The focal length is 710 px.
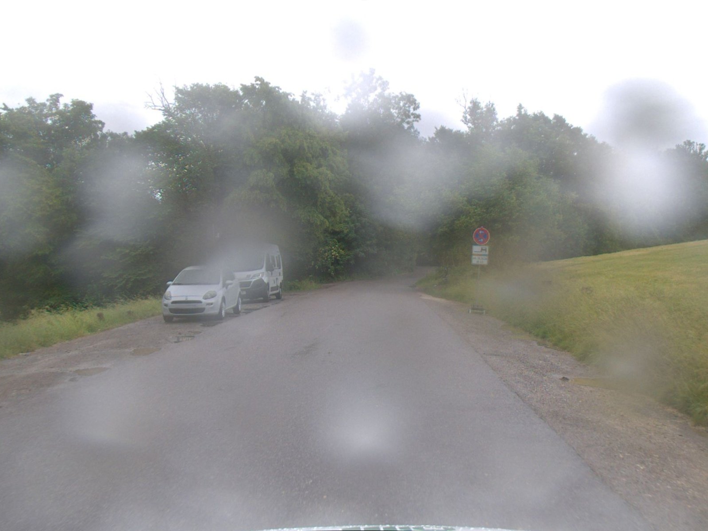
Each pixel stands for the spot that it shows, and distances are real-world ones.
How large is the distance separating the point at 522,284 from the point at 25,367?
16328 millimetres

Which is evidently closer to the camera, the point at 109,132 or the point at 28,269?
the point at 28,269

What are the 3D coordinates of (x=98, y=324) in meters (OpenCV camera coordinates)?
(-6.57, 1.44, 18.43)

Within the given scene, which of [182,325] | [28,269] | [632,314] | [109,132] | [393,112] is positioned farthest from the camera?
[393,112]

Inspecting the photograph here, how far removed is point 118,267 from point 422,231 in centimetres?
2141

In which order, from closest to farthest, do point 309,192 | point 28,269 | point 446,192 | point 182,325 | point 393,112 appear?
point 182,325 < point 446,192 < point 309,192 < point 28,269 < point 393,112

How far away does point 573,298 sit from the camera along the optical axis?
1502cm

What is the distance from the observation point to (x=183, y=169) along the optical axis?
46.9 m

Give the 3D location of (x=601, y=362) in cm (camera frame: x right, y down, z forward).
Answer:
(426, 159, 1229)

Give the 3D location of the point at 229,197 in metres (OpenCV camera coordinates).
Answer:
(-7.92, -4.16, 45.61)

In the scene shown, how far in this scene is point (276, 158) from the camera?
4593 centimetres

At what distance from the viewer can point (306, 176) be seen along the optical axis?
46.2 metres

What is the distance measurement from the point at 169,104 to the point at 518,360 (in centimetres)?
4204

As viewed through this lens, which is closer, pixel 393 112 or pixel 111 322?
pixel 111 322

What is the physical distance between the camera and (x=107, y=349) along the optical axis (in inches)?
504

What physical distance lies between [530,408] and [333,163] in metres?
42.6

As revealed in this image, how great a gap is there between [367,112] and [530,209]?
33949 mm

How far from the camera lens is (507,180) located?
3728 cm

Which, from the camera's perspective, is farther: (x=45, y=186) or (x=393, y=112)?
(x=393, y=112)

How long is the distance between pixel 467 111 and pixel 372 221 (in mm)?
13394

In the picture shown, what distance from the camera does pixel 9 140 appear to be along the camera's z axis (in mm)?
48769

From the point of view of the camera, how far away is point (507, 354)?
40.5 feet

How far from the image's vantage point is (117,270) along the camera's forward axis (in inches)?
1900
